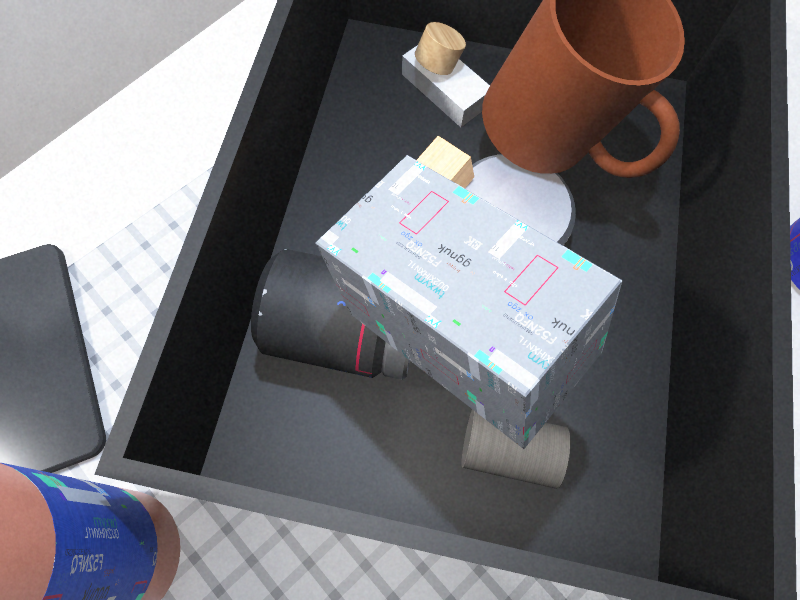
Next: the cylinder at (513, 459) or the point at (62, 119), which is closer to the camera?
cylinder at (513, 459)
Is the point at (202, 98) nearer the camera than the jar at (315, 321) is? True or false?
false
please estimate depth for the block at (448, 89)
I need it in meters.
0.467
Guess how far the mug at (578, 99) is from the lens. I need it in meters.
0.346
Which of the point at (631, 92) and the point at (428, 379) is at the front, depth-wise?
point at (631, 92)
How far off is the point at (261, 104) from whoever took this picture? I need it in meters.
0.352
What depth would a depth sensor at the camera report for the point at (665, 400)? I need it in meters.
0.404
